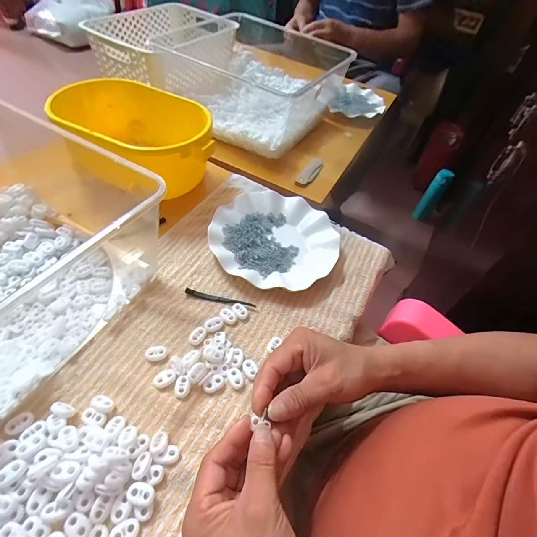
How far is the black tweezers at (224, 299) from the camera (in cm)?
40.3
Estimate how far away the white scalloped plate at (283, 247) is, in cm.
47.3
